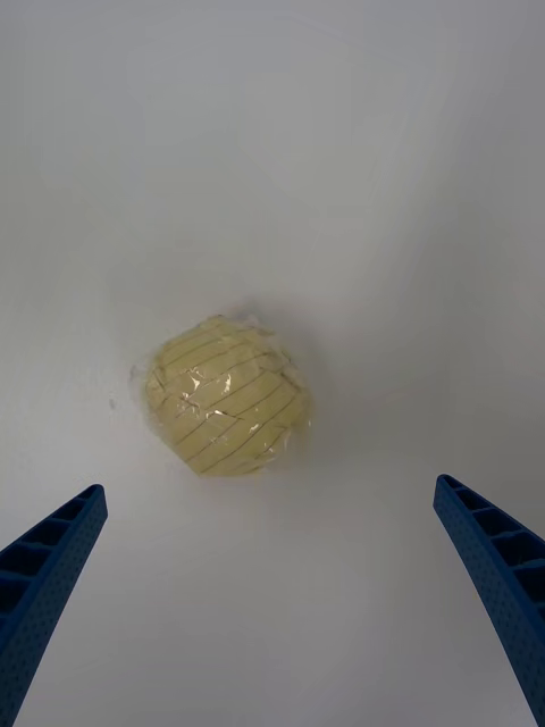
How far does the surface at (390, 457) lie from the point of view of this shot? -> About 8.8 inches.
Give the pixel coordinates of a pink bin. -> Not in frame.
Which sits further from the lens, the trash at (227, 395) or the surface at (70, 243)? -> The surface at (70, 243).
